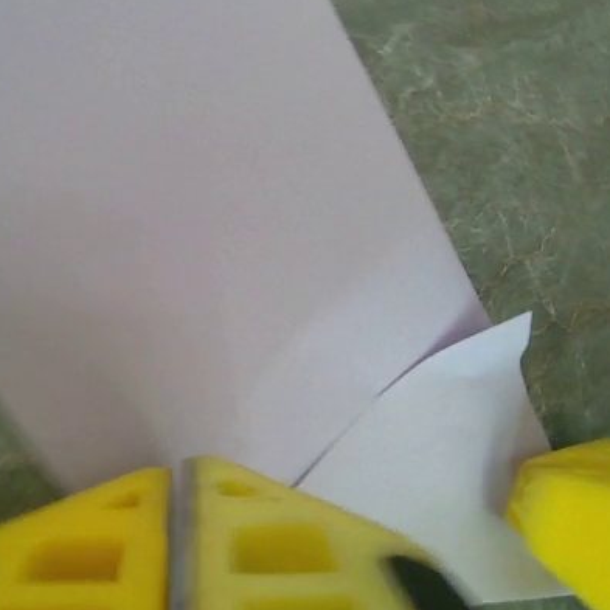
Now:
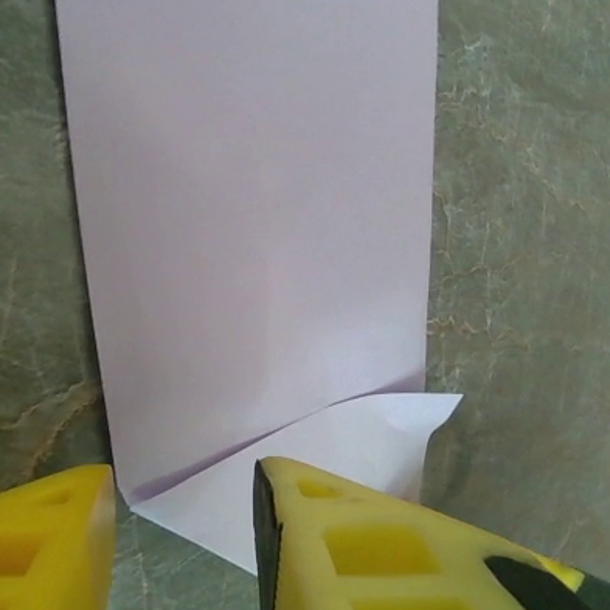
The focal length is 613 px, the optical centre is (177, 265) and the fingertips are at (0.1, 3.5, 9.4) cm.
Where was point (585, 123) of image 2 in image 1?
[576, 29]
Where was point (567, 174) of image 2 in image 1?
[578, 96]
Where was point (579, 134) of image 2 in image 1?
[573, 45]
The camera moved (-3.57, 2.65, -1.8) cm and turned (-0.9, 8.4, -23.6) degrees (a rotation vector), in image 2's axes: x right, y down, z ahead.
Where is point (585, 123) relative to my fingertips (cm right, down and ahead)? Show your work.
Match in image 1: (576, 29)
Lens distortion: small
Corrected for the turn = (576, 29) rotated by (0.9, -8.4, 23.6) degrees = (517, 187)
Parallax in x = 517 - 585 = -68 px
Pixels from centre = 517 - 177 = 340 px
Depth = (focal length · move right - pixels from centre · move ahead) / parallax = (613 · (-3.57) - 340 · (-1.8)) / (-68) = (-2188.41 - (-612)) / (-68) = -1576.41 / (-68) = 23.2 cm
Right of the camera ≈ 15.7 cm
Down from the camera ≈ -5.4 cm
From the fingertips = (right, down, depth) - fingertips = (15.7, -5.4, 23.2) - (0.1, 3.5, 9.4) = (15.6, -8.9, 13.8) cm
Between the fingers? no
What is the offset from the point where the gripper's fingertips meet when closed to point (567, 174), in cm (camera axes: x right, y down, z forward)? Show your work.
Match in image 1: (578, 96)
Lens distortion: small
Corrected for the turn = (578, 96) rotated by (0.9, -8.4, 23.6) degrees = (495, 244)
Parallax in x = 495 - 567 = -72 px
Pixels from centre = 495 - 177 = 318 px
Depth = (focal length · move right - pixels from centre · move ahead) / parallax = (613 · (-3.57) - 318 · (-1.8)) / (-72) = (-2188.41 - (-572.4)) / (-72) = -1616.01 / (-72) = 22.4 cm
Right of the camera ≈ 14.4 cm
Down from the camera ≈ -3.4 cm
From the fingertips = (right, down, depth) - fingertips = (14.4, -3.4, 22.4) - (0.1, 3.5, 9.4) = (14.3, -6.9, 13.0) cm
Between the fingers? no
